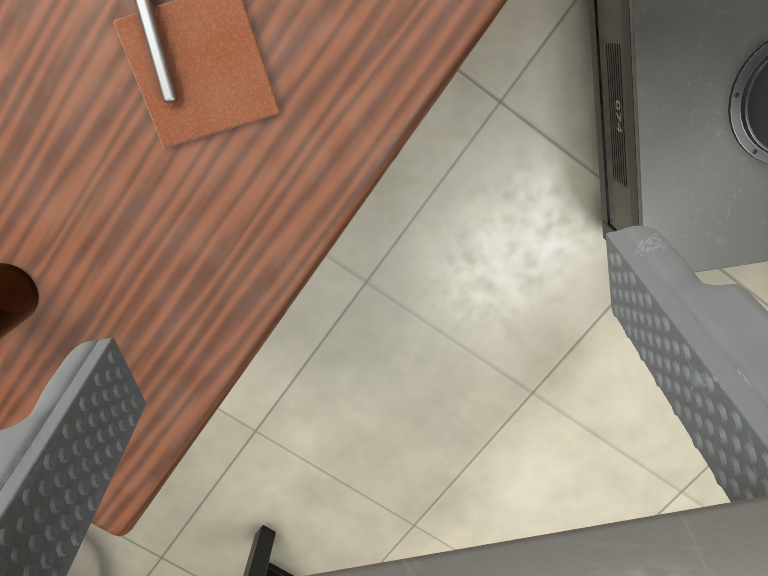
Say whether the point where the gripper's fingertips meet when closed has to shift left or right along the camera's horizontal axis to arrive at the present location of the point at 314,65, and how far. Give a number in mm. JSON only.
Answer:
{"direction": "left", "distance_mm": 54}

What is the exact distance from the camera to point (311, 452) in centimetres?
158.1

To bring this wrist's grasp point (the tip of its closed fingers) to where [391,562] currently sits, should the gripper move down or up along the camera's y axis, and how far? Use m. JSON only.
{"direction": "down", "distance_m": 0.019}

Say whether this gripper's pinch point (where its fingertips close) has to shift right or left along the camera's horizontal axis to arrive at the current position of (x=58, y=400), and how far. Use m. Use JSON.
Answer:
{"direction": "left", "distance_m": 0.059}

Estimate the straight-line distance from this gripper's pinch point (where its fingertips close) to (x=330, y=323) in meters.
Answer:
1.319

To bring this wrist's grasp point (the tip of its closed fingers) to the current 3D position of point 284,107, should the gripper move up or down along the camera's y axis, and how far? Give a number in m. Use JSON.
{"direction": "up", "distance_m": 0.164}

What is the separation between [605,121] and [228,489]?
116.3 cm

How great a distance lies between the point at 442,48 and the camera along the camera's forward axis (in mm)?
571

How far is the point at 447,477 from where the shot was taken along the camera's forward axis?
5.241 feet

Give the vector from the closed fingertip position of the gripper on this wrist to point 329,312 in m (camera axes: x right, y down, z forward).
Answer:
(-0.112, 0.045, 1.303)

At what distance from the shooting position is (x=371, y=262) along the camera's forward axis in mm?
1417

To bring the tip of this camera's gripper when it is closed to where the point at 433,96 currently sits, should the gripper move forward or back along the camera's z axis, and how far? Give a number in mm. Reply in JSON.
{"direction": "forward", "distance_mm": 434}

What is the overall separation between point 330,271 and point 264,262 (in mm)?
786

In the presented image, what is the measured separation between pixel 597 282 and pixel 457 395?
1.281 feet

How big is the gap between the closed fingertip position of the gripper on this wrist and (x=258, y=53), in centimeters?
47.4

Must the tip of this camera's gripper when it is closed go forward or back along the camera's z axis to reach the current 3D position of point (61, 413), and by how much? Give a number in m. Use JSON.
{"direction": "back", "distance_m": 0.024}

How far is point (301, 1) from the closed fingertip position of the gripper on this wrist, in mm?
478

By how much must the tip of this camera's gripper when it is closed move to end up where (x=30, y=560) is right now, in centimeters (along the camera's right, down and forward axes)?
(-5.3, 3.7, -4.2)

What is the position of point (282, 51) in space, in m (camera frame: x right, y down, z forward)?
(-0.086, -0.199, 0.574)

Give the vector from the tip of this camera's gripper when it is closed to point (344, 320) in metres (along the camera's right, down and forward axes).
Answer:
(-0.080, 0.062, 1.309)
